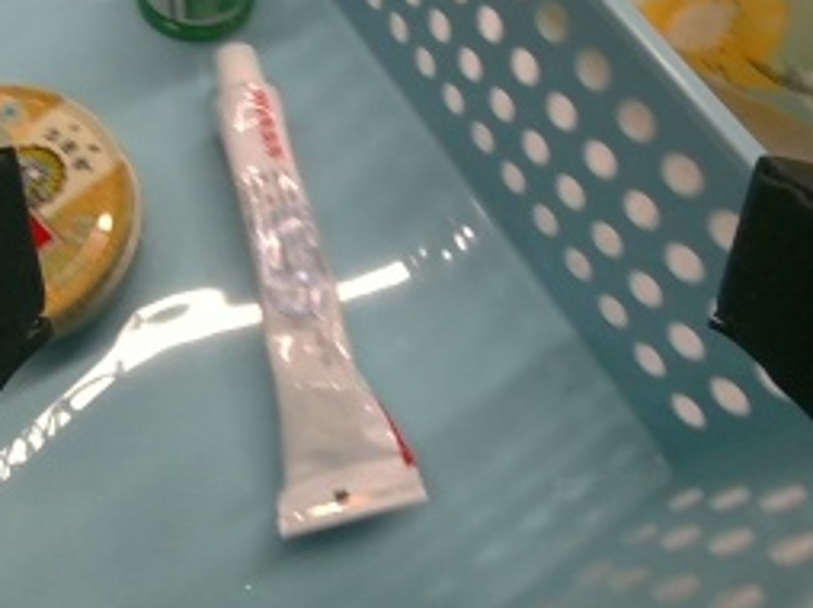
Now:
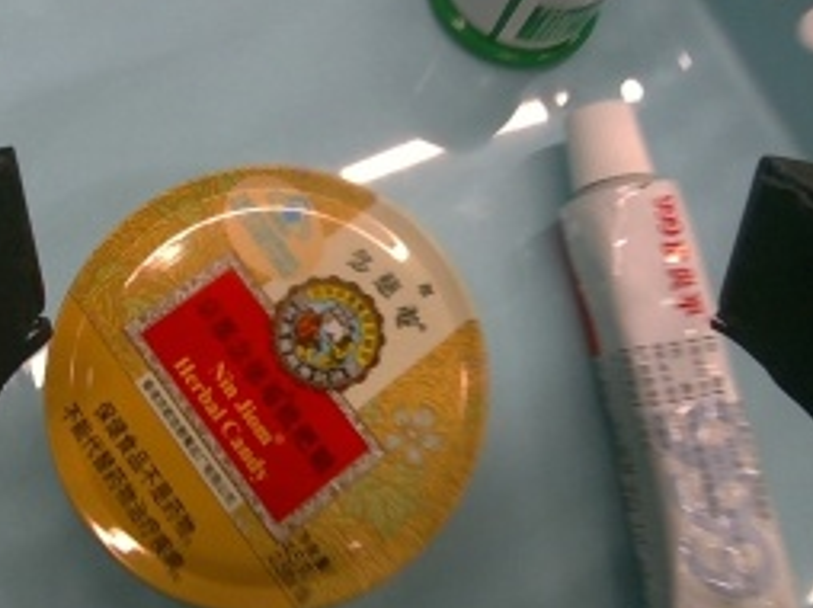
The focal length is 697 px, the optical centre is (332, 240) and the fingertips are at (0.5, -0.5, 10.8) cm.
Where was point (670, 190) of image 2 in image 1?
[264, 87]
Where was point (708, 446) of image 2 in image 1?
[284, 230]
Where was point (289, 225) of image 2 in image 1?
[7, 118]
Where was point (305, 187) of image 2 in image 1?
[18, 96]
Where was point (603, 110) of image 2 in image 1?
[232, 49]
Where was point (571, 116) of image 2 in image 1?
[215, 57]
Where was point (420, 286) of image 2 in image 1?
[90, 146]
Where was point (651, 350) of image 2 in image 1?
[249, 178]
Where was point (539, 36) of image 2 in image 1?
[199, 15]
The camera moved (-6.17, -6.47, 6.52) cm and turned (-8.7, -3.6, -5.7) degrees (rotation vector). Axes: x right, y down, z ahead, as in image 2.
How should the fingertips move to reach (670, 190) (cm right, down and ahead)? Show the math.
Same point in image 1: (264, 87)
Lens distortion: small
Without the rotation = (264, 87) rotated by (8.7, 3.6, 5.7) degrees = (327, -32)
Shift in x = 327 - 670 = -343 px
Pixels from centre = 327 - 332 = -5 px
Depth = (focal length × move right - pixels from centre × move ahead) / shift = (697 × (-6.17) - (-5) × 6.52) / (-343) = (-4300.49 - (-32.6)) / (-343) = -4267.89 / (-343) = 12.4 cm
Right of the camera = (x - centre x) × depth / focal length = (670 - 332) × 12.4 / 697 = 6.0 cm
Down from the camera = (y - centre y) × depth / focal length = (190 - 240) × 12.4 / 697 = -0.9 cm
From the fingertips = (right, down, depth) - fingertips = (6.0, -0.9, 12.4) - (0.5, -0.5, 10.8) = (5.5, -0.4, 1.6) cm
Would the fingertips close on that exact spot? no
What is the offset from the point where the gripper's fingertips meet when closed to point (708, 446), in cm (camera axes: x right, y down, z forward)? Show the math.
Same point in image 1: (284, 230)
Lens distortion: small
Without the rotation = (284, 230) rotated by (8.7, 3.6, 5.7) degrees = (334, 121)
Shift in x = 334 - 708 = -374 px
Pixels from centre = 334 - 332 = 2 px
Depth = (focal length × move right - pixels from centre × move ahead) / shift = (697 × (-6.17) - 2 × 6.52) / (-374) = (-4300.49 - 13.04) / (-374) = -4313.53 / (-374) = 11.5 cm
Right of the camera = (x - centre x) × depth / focal length = (708 - 332) × 11.5 / 697 = 6.2 cm
Down from the camera = (y - centre y) × depth / focal length = (446 - 240) × 11.5 / 697 = 3.4 cm
From the fingertips = (right, down, depth) - fingertips = (6.2, 3.4, 11.5) - (0.5, -0.5, 10.8) = (5.7, 3.9, 0.7) cm
Would the fingertips close on that exact spot? no
